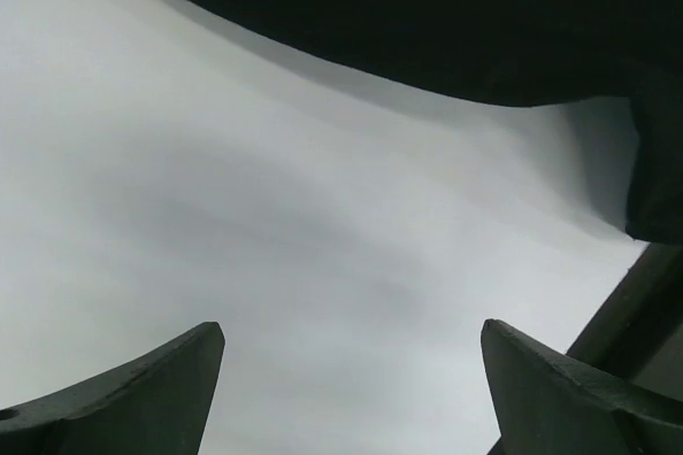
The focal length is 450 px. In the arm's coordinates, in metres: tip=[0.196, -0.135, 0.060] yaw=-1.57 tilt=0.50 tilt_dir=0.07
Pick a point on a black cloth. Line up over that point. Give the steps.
Black cloth: at (444, 46)
Going straight down, the gripper lands at: (353, 271)
Offset right in the image ≈ 0.034 m
Offset up in the image ≈ 0.088 m
Image right, in the arm's axes = (cos(yaw), sin(yaw)) = (cos(-1.57), sin(-1.57)) = (0.001, -1.000)
Image up, in the arm's axes = (-sin(yaw), cos(yaw)) = (1.000, 0.001)
Move = offset right × image right + offset up × image up = 0.034 × (0.001, -1.000) + 0.088 × (1.000, 0.001) = (0.088, -0.034) m
Target = tip + move = (0.196, -0.135) + (0.088, -0.034) = (0.284, -0.169) m
Length of the move = √(0.088² + (-0.034)²) = 0.094 m
Already lined up (within 0.02 m)? 0.094 ≥ 0.02, so no
